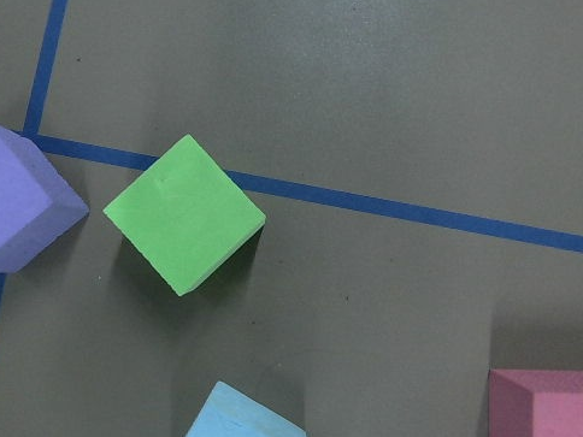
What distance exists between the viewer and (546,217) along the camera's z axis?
0.35m

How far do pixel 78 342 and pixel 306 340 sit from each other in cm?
14.1

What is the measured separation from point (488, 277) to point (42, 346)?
0.911 ft

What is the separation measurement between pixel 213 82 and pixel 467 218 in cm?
17.9

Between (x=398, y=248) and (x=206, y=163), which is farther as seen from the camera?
(x=398, y=248)

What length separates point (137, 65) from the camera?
1.143 ft

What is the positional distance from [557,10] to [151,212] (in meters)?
0.28

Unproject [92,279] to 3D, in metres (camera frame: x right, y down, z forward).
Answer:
(-0.124, 0.038, 0.339)

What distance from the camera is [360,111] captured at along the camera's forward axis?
35.1cm

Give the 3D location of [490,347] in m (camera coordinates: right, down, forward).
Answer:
(0.120, 0.078, 0.344)

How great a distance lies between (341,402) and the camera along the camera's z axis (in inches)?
13.36

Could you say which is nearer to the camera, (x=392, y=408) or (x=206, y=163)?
(x=206, y=163)

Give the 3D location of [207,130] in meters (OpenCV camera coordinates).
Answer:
(-0.053, -0.055, 0.347)

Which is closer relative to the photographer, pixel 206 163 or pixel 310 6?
pixel 206 163

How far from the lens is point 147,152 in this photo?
345mm

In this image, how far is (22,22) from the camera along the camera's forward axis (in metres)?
0.35

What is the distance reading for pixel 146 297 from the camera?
0.34 meters

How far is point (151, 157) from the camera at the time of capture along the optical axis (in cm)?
34.5

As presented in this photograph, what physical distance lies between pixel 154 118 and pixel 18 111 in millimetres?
87

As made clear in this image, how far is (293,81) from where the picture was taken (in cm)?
35.1

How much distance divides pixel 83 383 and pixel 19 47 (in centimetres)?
21.7
